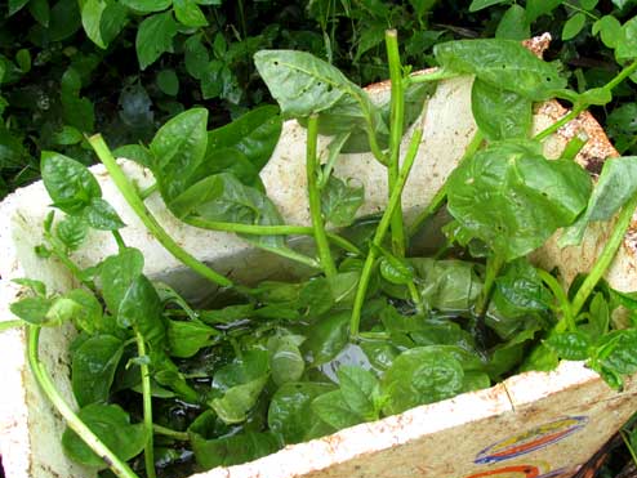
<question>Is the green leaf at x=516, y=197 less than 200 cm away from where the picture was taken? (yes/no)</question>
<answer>yes</answer>
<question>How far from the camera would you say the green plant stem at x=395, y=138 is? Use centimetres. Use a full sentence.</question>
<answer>The camera is separated from the green plant stem at x=395, y=138 by 119.5 cm.</answer>
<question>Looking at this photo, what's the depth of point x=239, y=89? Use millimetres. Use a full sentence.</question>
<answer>The camera sees point x=239, y=89 at a depth of 1506 mm.</answer>
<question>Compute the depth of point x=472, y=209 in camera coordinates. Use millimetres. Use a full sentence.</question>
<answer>The depth of point x=472, y=209 is 1108 mm.</answer>
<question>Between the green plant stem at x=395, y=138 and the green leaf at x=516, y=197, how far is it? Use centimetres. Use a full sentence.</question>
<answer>The vector from the green leaf at x=516, y=197 to the green plant stem at x=395, y=138 has a length of 16.3 cm.</answer>
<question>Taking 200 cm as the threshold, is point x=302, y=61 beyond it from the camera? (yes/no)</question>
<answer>no</answer>
